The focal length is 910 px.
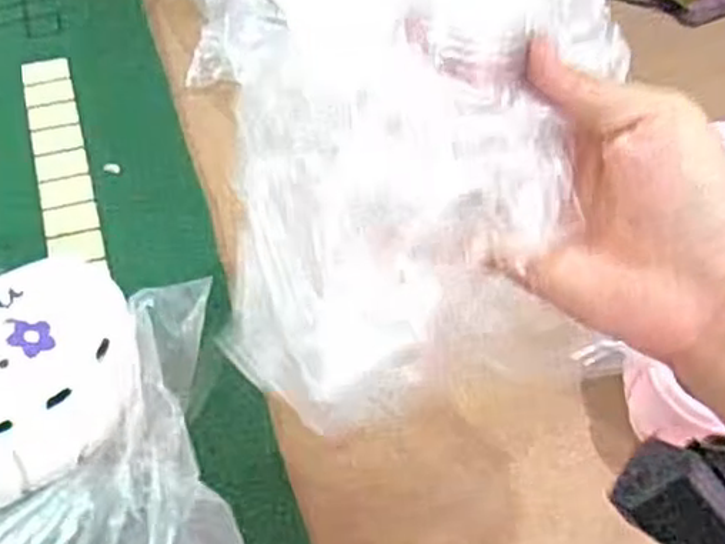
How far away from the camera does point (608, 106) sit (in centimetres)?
30.7

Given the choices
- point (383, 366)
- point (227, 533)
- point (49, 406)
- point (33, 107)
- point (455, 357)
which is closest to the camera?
point (383, 366)

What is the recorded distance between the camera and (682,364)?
30.3 centimetres

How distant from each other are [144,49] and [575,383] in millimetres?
470

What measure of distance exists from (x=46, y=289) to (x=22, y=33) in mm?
370

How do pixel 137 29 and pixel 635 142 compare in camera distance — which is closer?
pixel 635 142

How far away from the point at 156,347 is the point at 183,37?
1.263 feet

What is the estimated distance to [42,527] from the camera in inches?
19.05

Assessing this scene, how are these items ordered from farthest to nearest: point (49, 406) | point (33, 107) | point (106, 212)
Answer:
point (33, 107) > point (106, 212) > point (49, 406)

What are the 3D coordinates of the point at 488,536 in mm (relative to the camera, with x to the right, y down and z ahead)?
(73, 153, 521)

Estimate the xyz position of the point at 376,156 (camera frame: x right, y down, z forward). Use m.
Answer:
(0.004, -0.038, 0.304)

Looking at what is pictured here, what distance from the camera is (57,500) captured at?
19.48 inches

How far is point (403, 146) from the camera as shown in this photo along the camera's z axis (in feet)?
1.002

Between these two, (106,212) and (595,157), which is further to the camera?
(106,212)

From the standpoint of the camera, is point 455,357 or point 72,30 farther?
point 72,30

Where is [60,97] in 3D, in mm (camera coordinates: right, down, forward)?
(-245, -140, 746)

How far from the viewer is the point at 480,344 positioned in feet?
1.945

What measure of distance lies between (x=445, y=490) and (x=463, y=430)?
42 mm

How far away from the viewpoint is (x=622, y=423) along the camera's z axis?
0.564m

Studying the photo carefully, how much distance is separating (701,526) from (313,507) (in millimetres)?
270

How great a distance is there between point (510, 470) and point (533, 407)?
5.0cm

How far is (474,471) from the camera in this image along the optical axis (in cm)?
54.3

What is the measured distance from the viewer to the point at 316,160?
30.3cm
